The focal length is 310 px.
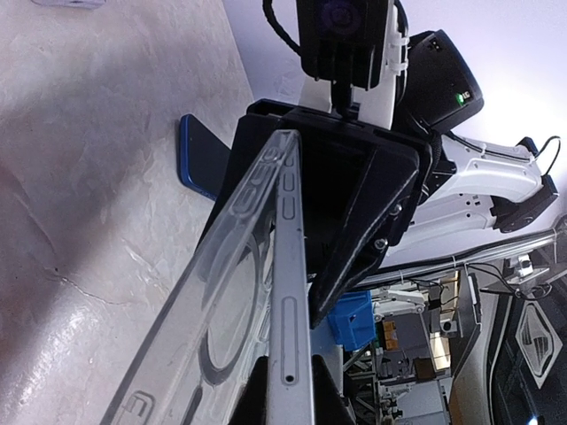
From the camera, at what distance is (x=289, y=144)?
13.1 cm

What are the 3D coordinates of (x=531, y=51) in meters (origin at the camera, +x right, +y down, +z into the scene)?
(0.544, -0.356, 0.474)

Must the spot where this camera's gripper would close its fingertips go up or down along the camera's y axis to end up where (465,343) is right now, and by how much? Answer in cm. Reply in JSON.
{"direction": "down", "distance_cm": 30.1}

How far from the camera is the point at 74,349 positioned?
4.72 inches

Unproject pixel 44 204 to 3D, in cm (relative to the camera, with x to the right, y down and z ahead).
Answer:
(-11.8, -0.4, 12.3)

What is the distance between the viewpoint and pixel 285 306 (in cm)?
7.9

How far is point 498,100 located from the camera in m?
0.542

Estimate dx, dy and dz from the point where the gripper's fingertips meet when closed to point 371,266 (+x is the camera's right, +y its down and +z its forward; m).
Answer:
(0.044, -0.023, 0.062)

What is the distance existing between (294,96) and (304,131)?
1.651ft

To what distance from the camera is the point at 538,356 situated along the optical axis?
271.9 cm

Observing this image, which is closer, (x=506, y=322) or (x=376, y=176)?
(x=376, y=176)

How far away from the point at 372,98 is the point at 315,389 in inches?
5.18

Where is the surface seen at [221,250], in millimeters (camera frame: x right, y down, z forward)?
(-17, 10, 84)

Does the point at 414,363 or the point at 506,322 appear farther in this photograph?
the point at 506,322

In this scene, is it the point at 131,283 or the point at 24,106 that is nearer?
the point at 24,106

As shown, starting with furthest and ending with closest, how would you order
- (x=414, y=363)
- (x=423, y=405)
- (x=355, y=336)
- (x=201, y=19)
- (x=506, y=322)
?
(x=506, y=322), (x=414, y=363), (x=423, y=405), (x=355, y=336), (x=201, y=19)

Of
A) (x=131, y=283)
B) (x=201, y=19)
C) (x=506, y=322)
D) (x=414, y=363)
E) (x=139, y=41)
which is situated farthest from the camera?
(x=506, y=322)

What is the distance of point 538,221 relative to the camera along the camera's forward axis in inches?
25.81

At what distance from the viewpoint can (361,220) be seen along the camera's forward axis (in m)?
0.127

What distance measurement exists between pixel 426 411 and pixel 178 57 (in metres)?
3.917

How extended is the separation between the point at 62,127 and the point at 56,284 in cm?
8.5

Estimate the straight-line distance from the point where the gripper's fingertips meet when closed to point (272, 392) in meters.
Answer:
0.032

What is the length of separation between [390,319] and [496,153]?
3.964 meters

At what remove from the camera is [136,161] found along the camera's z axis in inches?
8.03

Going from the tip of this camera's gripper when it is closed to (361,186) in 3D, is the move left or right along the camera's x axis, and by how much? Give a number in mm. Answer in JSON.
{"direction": "right", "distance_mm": 31}

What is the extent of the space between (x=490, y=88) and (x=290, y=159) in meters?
0.648

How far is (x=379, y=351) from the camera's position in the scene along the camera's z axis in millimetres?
3584
